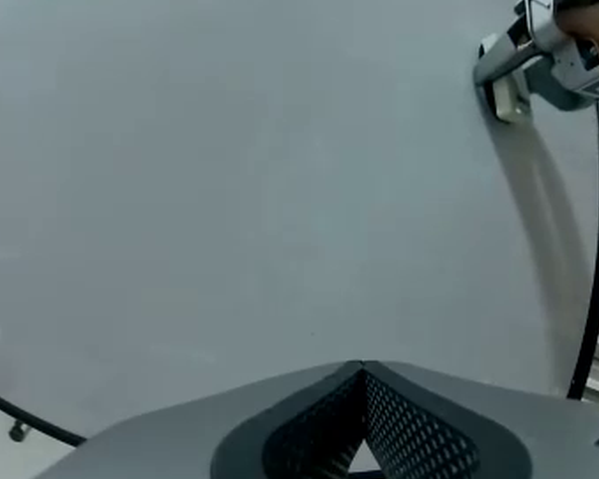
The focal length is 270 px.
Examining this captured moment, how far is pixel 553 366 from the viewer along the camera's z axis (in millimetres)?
264

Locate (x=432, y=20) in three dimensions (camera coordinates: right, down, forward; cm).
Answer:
(14.8, -27.5, 24.2)

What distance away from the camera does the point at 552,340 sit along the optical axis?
0.262 m

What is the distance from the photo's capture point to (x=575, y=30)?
113 mm

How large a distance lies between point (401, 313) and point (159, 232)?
0.771 feet

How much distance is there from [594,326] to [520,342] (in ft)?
0.647

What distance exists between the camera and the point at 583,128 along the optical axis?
26.1 cm

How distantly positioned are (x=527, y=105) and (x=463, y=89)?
3.19 inches

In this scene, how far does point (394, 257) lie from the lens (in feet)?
0.796

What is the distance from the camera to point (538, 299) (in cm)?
25.8

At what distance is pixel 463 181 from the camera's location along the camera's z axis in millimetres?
246

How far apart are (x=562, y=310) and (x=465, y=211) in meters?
0.244

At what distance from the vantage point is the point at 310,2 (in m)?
0.233

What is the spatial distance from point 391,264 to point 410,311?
54 mm

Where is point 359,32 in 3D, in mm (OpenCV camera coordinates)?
(53, -223, 237)

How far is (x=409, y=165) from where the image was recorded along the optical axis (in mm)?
242

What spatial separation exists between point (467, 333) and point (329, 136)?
0.258m

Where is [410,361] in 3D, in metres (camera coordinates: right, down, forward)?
(0.110, 0.129, 0.246)
